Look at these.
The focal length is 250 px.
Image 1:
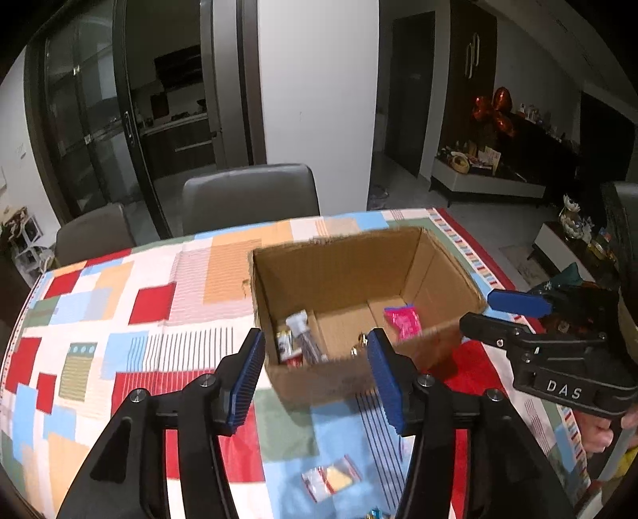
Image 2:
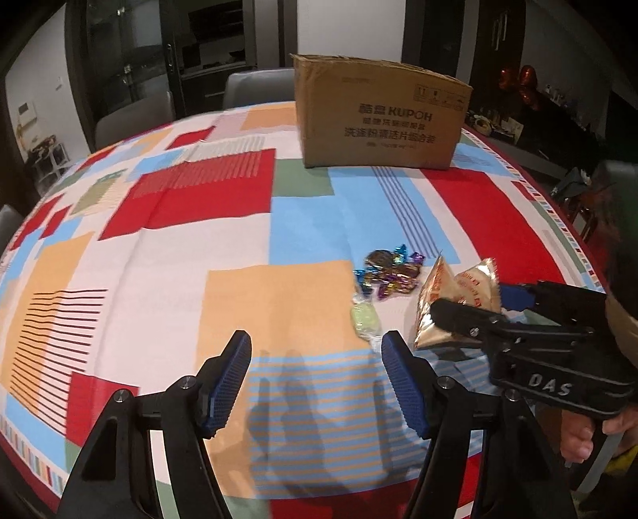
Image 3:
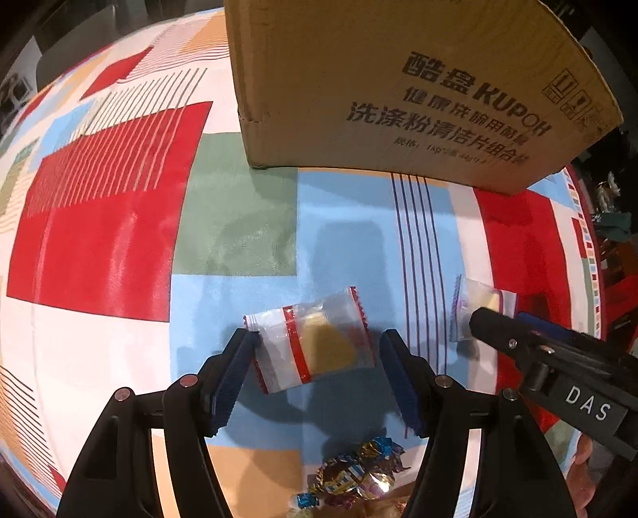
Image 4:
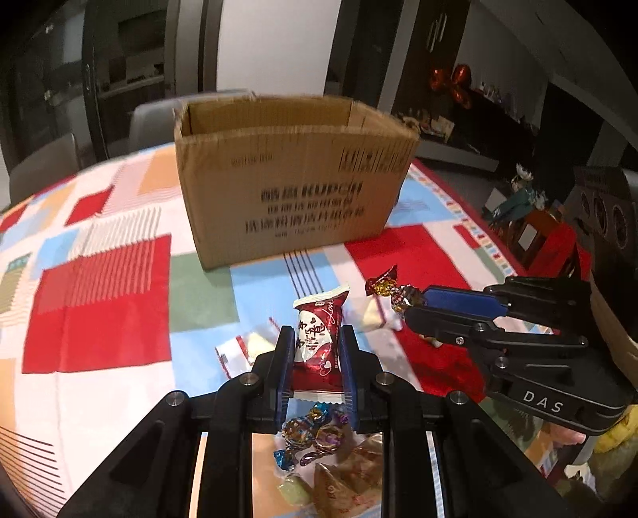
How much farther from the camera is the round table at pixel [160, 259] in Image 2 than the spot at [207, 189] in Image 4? 38 millimeters
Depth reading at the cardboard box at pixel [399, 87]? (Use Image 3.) 78 millimeters
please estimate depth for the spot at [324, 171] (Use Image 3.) 146 millimeters
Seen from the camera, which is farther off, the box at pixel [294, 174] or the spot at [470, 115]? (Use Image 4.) the spot at [470, 115]
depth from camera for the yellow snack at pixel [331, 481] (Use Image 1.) 204 millimeters
